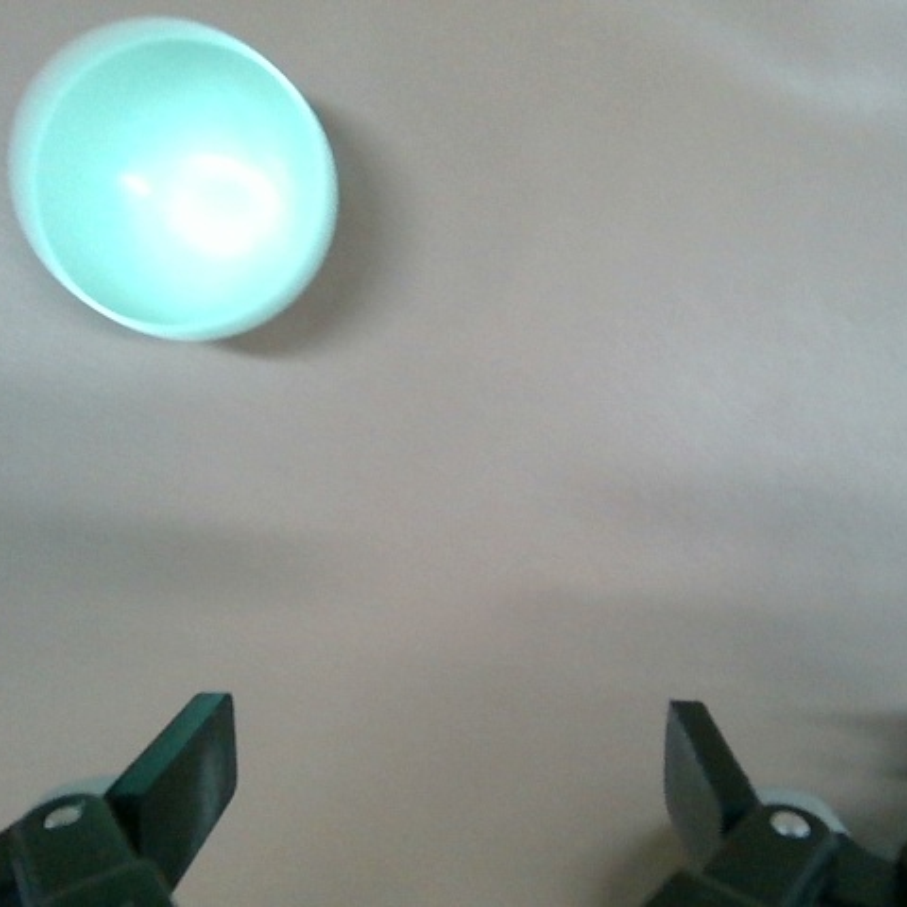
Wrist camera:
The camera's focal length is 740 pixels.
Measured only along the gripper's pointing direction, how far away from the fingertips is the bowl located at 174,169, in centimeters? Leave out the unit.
21.7

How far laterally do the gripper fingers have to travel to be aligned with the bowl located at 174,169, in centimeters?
15.2 left

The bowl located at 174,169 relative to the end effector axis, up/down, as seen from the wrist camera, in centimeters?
19.0 up

